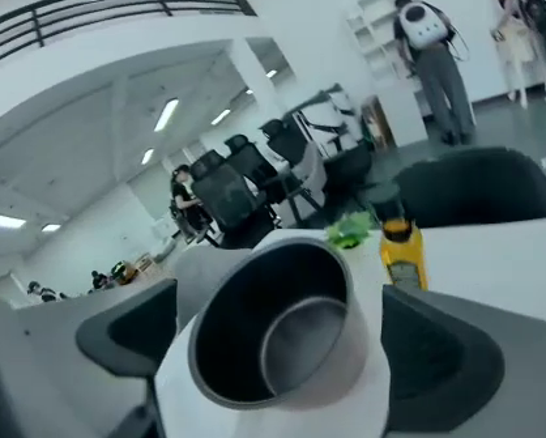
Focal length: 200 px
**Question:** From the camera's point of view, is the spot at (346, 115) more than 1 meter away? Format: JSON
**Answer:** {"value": true}

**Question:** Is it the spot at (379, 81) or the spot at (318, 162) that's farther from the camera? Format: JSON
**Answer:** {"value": "spot at (379, 81)"}

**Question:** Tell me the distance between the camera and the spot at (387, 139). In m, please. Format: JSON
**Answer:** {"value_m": 2.30}

